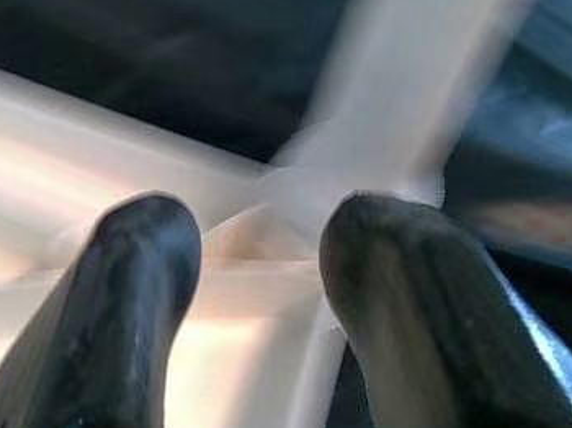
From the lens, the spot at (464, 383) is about 6.5 centimetres away.
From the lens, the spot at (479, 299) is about 7.0 centimetres away.
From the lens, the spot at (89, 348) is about 6.4 centimetres away.
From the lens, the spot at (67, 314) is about 6.7 centimetres away.
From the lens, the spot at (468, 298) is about 7.0 centimetres away.
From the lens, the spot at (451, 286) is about 7.1 centimetres away.
